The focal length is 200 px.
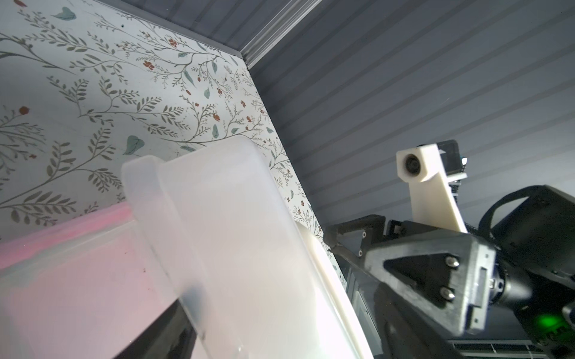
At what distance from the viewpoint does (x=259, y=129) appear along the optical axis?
0.522 metres

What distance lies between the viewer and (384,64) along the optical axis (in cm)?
50.3

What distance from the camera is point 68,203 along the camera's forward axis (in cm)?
19.5

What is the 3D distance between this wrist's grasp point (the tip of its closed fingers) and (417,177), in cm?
17.1

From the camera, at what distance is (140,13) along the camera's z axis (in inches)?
13.86

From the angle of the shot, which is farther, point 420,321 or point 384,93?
point 384,93

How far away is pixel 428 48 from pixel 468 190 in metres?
0.330

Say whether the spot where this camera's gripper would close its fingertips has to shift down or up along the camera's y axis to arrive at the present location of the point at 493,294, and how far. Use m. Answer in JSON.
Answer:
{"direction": "down", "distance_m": 0.047}

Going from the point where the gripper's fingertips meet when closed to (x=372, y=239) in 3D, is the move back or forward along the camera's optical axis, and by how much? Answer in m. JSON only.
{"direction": "forward", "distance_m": 0.132}

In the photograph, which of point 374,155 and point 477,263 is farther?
point 374,155

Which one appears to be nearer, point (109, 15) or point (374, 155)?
point (109, 15)

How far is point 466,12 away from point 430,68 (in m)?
0.108

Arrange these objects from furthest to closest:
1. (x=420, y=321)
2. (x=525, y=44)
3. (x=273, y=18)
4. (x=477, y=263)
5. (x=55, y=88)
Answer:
(x=273, y=18), (x=525, y=44), (x=55, y=88), (x=477, y=263), (x=420, y=321)

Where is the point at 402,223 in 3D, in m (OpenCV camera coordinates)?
(0.121, 0.043, 0.212)

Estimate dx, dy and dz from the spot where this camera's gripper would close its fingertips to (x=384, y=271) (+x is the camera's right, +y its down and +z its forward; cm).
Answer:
(7.1, 1.1, 5.1)

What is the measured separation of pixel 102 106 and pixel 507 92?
0.718m

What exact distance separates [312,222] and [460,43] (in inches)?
20.32

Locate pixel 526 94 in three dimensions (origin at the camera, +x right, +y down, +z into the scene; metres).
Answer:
(0.491, -0.163, 0.414)

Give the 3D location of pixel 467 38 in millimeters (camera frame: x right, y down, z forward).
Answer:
(384, -284, 431)

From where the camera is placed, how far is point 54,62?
0.224m

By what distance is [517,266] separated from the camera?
186mm

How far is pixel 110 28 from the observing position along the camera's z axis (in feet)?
0.955

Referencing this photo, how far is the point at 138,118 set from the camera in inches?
11.01

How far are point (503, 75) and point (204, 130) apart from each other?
0.618 m

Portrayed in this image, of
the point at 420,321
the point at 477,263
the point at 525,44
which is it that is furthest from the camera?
the point at 525,44

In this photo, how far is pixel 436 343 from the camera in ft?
0.203

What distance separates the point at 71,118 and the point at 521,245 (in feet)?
1.518
